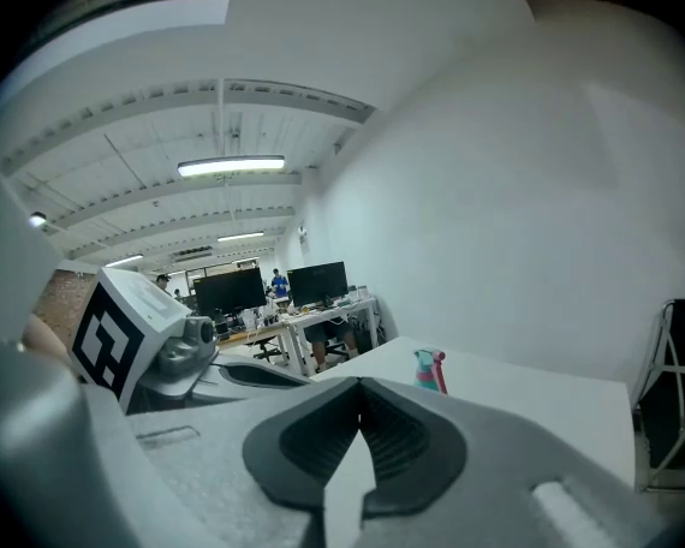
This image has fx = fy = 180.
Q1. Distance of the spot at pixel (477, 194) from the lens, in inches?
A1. roughly 36.2 in

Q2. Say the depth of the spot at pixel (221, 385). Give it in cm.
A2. roughly 10.6 cm

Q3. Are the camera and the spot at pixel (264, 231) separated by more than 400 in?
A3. no

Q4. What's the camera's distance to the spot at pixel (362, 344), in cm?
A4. roughly 202.0 cm

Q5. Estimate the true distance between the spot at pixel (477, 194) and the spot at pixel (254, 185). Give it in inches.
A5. roughly 116.9 in

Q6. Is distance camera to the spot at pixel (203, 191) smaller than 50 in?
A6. no

